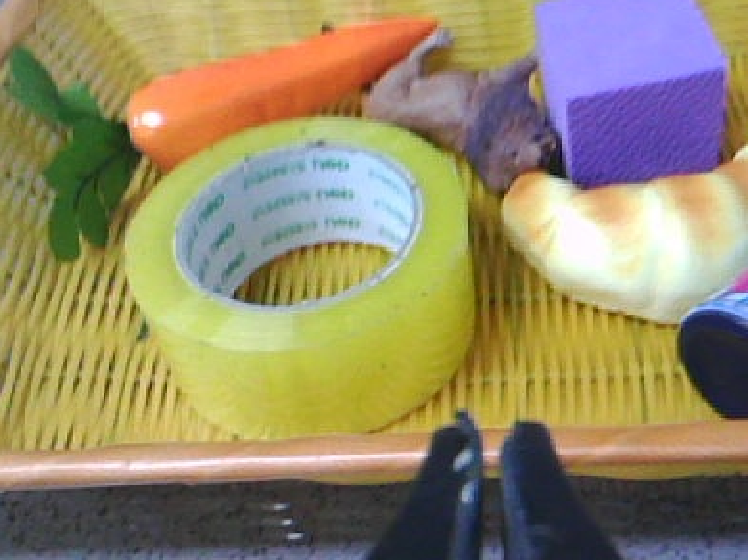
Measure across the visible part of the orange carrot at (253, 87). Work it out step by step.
Actual span ≈ 13.9 cm
Edges: (130, 135), (433, 19)
Span in pixels = √((433 - 130)² + (135 - 19)²) = 324 px
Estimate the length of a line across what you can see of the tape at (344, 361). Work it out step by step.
Actual span ≈ 10.3 cm
Edges: (133, 289), (469, 264)
Span in pixels = √((469 - 133)² + (289 - 264)²) = 337 px
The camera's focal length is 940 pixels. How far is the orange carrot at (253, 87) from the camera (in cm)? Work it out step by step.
Depth = focal length × actual span / span in pixels = 940 × 13.9 / 324 = 40.3 cm
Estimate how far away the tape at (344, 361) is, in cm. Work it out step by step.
Depth = focal length × actual span / span in pixels = 940 × 10.3 / 337 = 28.7 cm
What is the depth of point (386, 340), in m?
0.276
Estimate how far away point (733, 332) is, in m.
0.261
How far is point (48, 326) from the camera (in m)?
0.344
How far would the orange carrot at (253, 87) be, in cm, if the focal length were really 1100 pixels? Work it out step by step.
Depth = focal length × actual span / span in pixels = 1100 × 13.9 / 324 = 47.2 cm
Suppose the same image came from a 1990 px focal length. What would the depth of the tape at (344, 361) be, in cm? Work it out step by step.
Depth = focal length × actual span / span in pixels = 1990 × 10.3 / 337 = 60.8 cm
